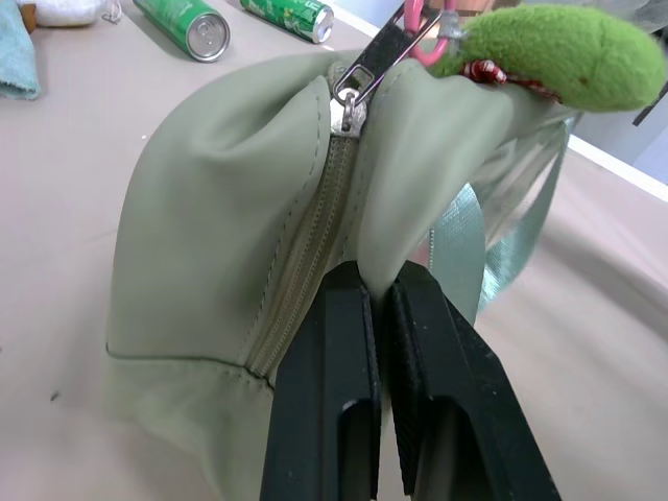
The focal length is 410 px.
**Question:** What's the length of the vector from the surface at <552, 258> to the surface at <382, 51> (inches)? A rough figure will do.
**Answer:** Estimated: 14in.

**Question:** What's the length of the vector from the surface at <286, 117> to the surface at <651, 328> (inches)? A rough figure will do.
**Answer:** Estimated: 16in.

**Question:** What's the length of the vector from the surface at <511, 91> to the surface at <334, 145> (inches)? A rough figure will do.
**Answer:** Estimated: 2in.

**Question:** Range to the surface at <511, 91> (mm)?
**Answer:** Its depth is about 100mm.

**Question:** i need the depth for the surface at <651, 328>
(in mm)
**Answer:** The depth is 348mm.

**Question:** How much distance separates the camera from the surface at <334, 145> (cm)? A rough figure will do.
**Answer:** The camera is 9cm from the surface at <334, 145>.

